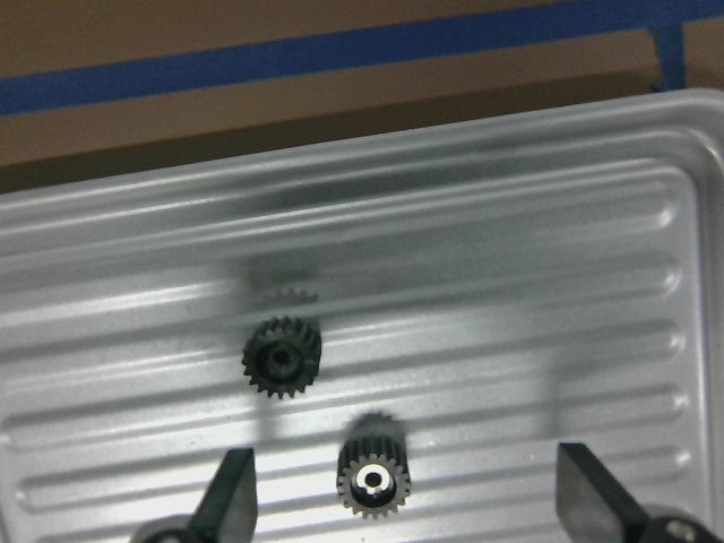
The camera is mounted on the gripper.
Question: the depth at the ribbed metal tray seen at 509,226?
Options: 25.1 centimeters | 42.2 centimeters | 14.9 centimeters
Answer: 14.9 centimeters

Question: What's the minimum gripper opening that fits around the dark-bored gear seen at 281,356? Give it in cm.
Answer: 2.1 centimeters

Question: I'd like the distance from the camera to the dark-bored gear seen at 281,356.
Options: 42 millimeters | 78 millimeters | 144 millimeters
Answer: 144 millimeters

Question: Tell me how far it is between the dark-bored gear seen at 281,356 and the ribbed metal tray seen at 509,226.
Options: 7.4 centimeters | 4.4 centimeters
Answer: 7.4 centimeters

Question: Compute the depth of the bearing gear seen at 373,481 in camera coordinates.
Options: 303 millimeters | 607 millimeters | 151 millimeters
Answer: 151 millimeters

